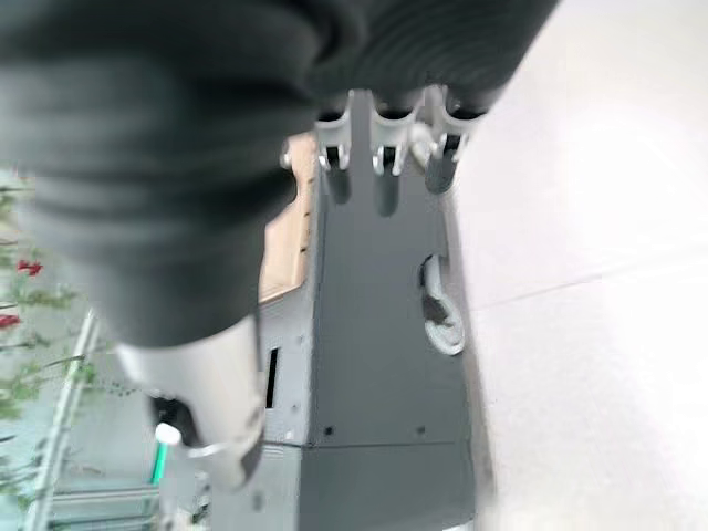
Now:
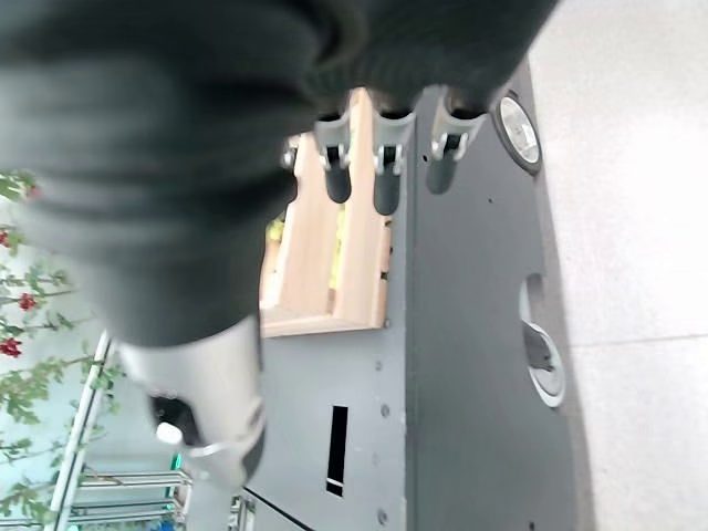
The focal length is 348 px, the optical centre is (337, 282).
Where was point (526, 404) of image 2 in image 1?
[423, 349]
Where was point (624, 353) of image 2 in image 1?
[505, 308]
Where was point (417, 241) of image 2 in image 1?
[328, 224]
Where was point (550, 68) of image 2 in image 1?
hidden
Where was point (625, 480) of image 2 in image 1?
[507, 406]
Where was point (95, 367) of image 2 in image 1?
[74, 363]
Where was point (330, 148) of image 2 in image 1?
on the gripper
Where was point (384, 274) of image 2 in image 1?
[303, 250]
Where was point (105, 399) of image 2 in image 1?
[86, 390]
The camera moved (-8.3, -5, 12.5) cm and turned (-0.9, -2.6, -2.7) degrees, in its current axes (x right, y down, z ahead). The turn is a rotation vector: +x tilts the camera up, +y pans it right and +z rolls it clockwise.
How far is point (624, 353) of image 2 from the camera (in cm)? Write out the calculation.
Same point in image 1: (505, 308)
Lens distortion: small
With the camera's turn undone = (505, 308) rotated by (0.9, 2.6, 2.7) degrees = (523, 311)
Shift in x = 523 - 624 = -101 px
Pixels from centre = 523 - 337 = 186 px
Depth = (focal length × move right - pixels from centre × move ahead) / shift = (348 × (-8.3) - 186 × 12.5) / (-101) = (-2888.4 - 2325) / (-101) = -5213.4 / (-101) = 51.6 cm
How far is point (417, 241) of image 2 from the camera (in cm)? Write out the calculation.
Same point in image 1: (328, 224)
Lens distortion: small
With the camera's turn undone = (328, 224) rotated by (0.9, 2.6, 2.7) degrees = (347, 218)
Shift in x = 347 - 417 = -70 px
Pixels from centre = 347 - 337 = 10 px
Depth = (focal length × move right - pixels from centre × move ahead) / shift = (348 × (-8.3) - 10 × 12.5) / (-70) = (-2888.4 - 125) / (-70) = -3013.4 / (-70) = 43.0 cm
